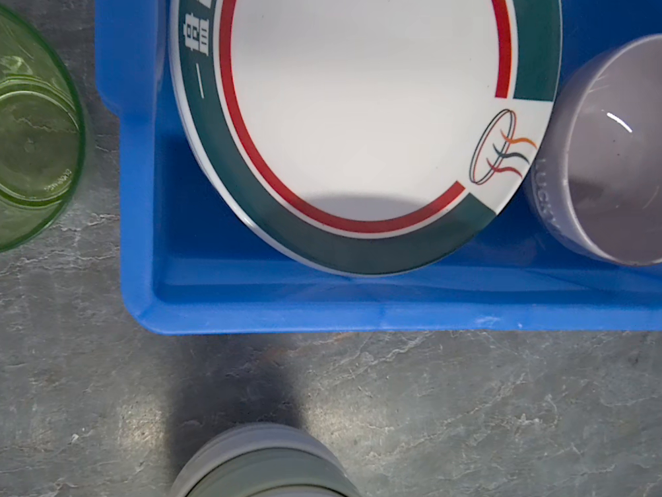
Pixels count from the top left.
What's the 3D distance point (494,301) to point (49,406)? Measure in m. 0.252 meters
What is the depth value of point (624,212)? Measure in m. 0.318 meters
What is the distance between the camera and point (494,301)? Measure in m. 0.221 meters
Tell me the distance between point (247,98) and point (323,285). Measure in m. 0.091 meters
